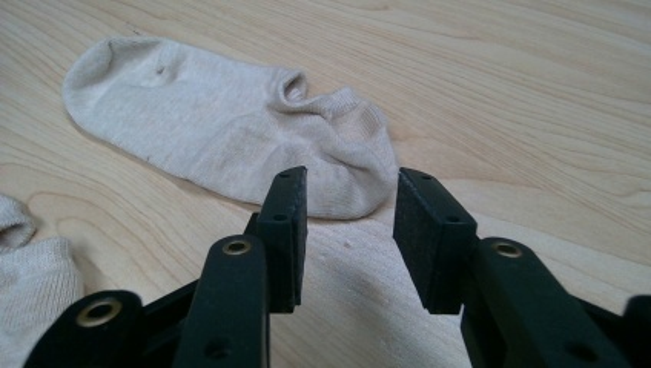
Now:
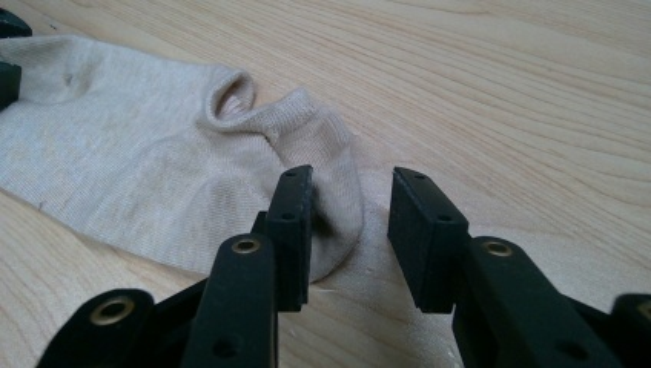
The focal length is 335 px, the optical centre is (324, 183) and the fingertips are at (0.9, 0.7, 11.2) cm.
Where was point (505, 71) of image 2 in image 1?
[492, 79]
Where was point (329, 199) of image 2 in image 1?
[372, 160]
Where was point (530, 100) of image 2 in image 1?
[510, 99]
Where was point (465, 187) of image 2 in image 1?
[465, 155]
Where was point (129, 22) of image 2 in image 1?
[199, 31]
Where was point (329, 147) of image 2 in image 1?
[366, 125]
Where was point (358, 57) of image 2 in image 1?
[382, 65]
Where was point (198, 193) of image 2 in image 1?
[273, 154]
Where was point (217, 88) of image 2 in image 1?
[284, 81]
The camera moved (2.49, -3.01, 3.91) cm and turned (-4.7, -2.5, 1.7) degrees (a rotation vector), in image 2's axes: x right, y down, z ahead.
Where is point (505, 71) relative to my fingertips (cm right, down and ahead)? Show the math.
Match in image 1: (492, 79)
Lens distortion: small
Corrected for the turn = (492, 79) rotated by (4.7, 2.5, -1.7) degrees = (512, 40)
Parallax in y = 40 - 71 = -31 px
Pixels from centre = 40 - 183 = -143 px
Depth = (focal length * move down - pixels from centre * move ahead) / parallax = (335 * (-3.01) - (-143) * 3.91) / (-31) = (-1008.35 - (-559.13)) / (-31) = -449.22 / (-31) = 14.5 cm
Right of the camera = (x - centre x) * depth / focal length = (505 - 324) * 14.5 / 335 = 7.8 cm
Down from the camera = (y - centre y) * depth / focal length = (71 - 183) * 14.5 / 335 = -4.8 cm
From the fingertips = (right, down, depth) - fingertips = (7.8, -4.8, 14.5) - (0.9, 0.7, 11.2) = (6.9, -5.5, 3.3) cm
Would closing now pinch that exact spot? no
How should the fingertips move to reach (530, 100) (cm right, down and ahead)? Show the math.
Match in image 1: (510, 99)
Lens distortion: small
Corrected for the turn = (510, 99) rotated by (4.7, 2.5, -1.7) degrees = (532, 60)
Parallax in y = 60 - 100 = -40 px
Pixels from centre = 60 - 183 = -123 px
Depth = (focal length * move down - pixels from centre * move ahead) / parallax = (335 * (-3.01) - (-123) * 3.91) / (-40) = (-1008.35 - (-480.93)) / (-40) = -527.42 / (-40) = 13.2 cm
Right of the camera = (x - centre x) * depth / focal length = (530 - 324) * 13.2 / 335 = 8.1 cm
Down from the camera = (y - centre y) * depth / focal length = (100 - 183) * 13.2 / 335 = -3.3 cm
From the fingertips = (right, down, depth) - fingertips = (8.1, -3.3, 13.2) - (0.9, 0.7, 11.2) = (7.2, -4.0, 2.0) cm
Would closing now pinch that exact spot? no
